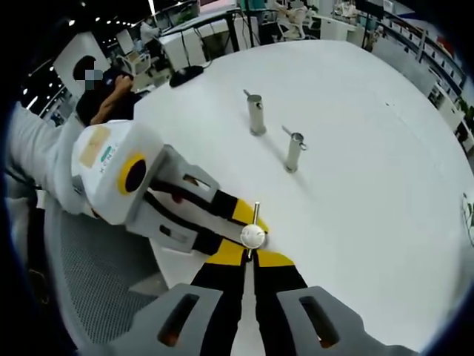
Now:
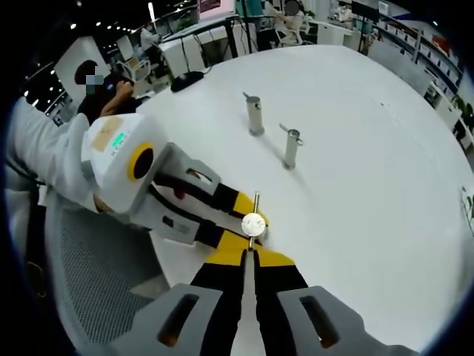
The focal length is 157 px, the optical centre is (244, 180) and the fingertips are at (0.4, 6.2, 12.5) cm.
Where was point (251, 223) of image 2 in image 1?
[250, 235]
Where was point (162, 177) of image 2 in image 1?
[158, 183]
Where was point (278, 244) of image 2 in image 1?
[278, 245]
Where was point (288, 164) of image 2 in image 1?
[290, 167]
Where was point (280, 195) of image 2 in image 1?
[281, 199]
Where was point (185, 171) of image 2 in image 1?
[182, 177]
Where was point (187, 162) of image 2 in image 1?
[184, 168]
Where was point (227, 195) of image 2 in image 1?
[226, 202]
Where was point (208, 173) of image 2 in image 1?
[206, 180]
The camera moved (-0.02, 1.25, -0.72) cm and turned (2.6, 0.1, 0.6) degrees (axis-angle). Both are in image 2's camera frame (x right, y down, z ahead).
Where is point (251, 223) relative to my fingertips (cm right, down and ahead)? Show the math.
Match in image 1: (250, 235)
Lens distortion: small
With the camera's turn undone = (250, 235) rotated by (-2.6, -0.1, -0.6) degrees = (250, 243)
Parallax in y = 243 - 223 = 20 px
Pixels from centre = 243 - 180 = 63 px
Depth = (focal length × move down - pixels from centre × move ahead) / parallax = (157 × 1.25 - 63 × (-0.72)) / 20 = (196.25 - (-45.36)) / 20 = 241.61 / 20 = 12.1 cm
Right of the camera = (x - centre x) × depth / focal length = (251 - 244) × 12.1 / 157 = 0.5 cm
Down from the camera = (y - centre y) × depth / focal length = (223 - 180) × 12.1 / 157 = 3.3 cm
From the fingertips = (right, down, depth) - fingertips = (0.5, 3.3, 12.1) - (0.4, 6.2, 12.5) = (0.1, -2.9, -0.4) cm
Between the fingers? no
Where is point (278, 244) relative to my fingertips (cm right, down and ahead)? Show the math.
Match in image 1: (278, 245)
Lens distortion: too large to triangulate
Depth by eye ≈ 16.6 cm
Right of the camera ≈ 3.9 cm
Down from the camera ≈ 7.3 cm
From the fingertips = (right, down, depth) - fingertips = (3.9, 7.3, 16.6) - (0.4, 6.2, 12.5) = (3.5, 1.1, 4.1) cm
Between the fingers? no
